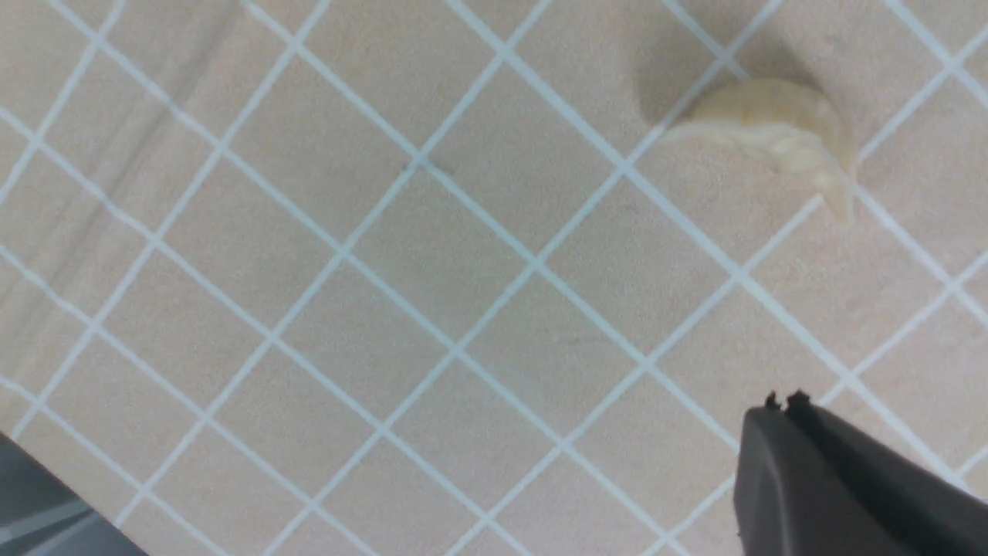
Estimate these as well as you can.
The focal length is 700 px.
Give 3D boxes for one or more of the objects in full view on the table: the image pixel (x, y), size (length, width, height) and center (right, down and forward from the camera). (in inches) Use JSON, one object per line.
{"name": "yellow crescent-shaped object", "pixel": [792, 128], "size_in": [2.1, 1.0, 1.2], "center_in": [3.1, -1.5, 7.5]}

